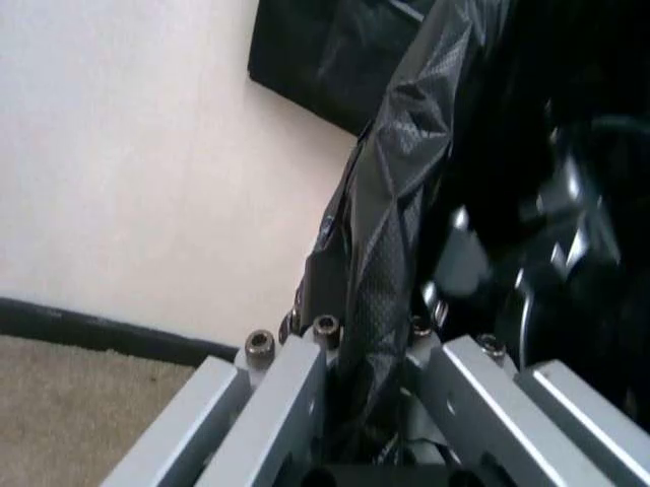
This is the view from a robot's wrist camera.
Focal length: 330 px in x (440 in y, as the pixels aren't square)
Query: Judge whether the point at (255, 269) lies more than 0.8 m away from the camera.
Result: nope
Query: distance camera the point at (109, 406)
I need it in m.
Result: Depth: 0.496 m.
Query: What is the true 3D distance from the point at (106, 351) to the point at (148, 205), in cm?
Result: Best guess: 23.4 cm.
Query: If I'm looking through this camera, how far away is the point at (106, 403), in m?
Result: 0.497 m or so.
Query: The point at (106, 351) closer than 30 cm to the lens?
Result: nope
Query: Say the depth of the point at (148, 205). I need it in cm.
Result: I'd say 44.9 cm.
